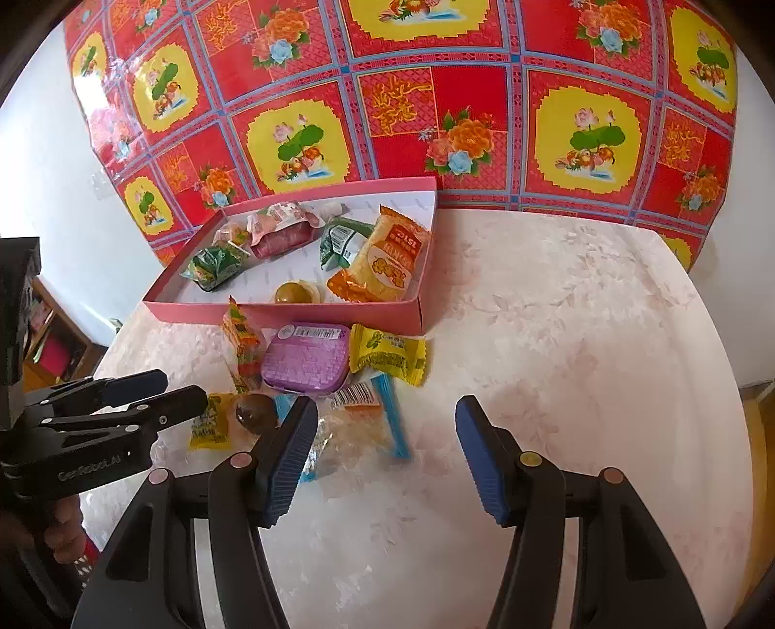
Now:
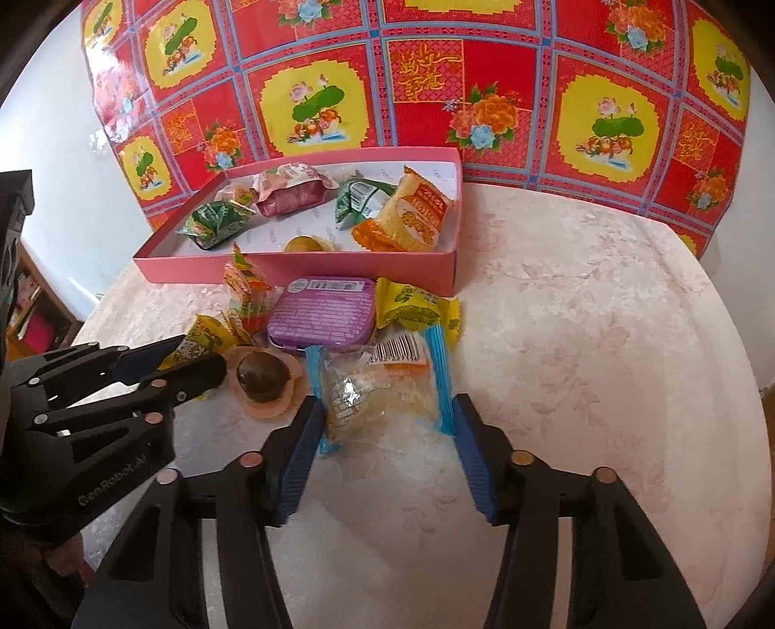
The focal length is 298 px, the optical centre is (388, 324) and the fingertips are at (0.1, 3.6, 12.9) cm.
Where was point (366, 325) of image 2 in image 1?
[340, 370]
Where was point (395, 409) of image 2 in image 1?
[360, 442]
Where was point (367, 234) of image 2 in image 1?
[341, 285]
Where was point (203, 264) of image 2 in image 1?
[205, 311]
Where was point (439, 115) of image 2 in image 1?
[415, 145]
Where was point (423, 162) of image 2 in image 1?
[403, 193]
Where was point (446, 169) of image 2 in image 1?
[427, 197]
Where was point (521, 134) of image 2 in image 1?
[498, 156]
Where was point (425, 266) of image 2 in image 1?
[391, 314]
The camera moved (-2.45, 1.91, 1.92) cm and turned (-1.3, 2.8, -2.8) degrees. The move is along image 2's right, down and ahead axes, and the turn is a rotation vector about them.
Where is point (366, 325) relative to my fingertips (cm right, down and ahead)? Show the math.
Match in image 1: (340, 370)
Lens distortion: small
Corrected for the turn = (340, 370) rotated by (1.3, -2.8, 2.8) degrees = (323, 361)
Shift in x = 323 - 366 = -43 px
Pixels from centre = 323 - 388 = -65 px
Depth = (focal length · move right - pixels from centre · move ahead) / shift = (298 · (-2.45) - (-65) · 1.92) / (-43) = (-730.1 - (-124.8)) / (-43) = -605.3 / (-43) = 14.1 cm
Right of the camera = (x - centre x) · depth / focal length = (366 - 388) · 14.1 / 298 = -1.0 cm
Down from the camera = (y - centre y) · depth / focal length = (325 - 324) · 14.1 / 298 = 0.0 cm
Offset = (right, down, depth) - fingertips = (-1.0, 0.0, 14.1) - (0.1, 3.6, 12.9) = (-1.1, -3.6, 1.2) cm
Between the fingers? no
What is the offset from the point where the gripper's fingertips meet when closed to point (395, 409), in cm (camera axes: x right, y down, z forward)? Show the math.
Match in image 1: (360, 442)
Lens distortion: small
Corrected for the turn = (360, 442) rotated by (1.3, -2.8, 2.8) degrees = (340, 433)
Shift in x = 340 - 395 = -55 px
Pixels from centre = 340 - 388 = -48 px
Depth = (focal length · move right - pixels from centre · move ahead) / shift = (298 · (-2.45) - (-48) · 1.92) / (-55) = (-730.1 - (-92.16)) / (-55) = -637.94 / (-55) = 11.6 cm
Right of the camera = (x - centre x) · depth / focal length = (395 - 388) · 11.6 / 298 = 0.3 cm
Down from the camera = (y - centre y) · depth / focal length = (409 - 324) · 11.6 / 298 = 3.3 cm
Offset = (right, down, depth) - fingertips = (0.3, 3.3, 11.6) - (0.1, 3.6, 12.9) = (0.2, -0.3, -1.3) cm
Between the fingers? yes
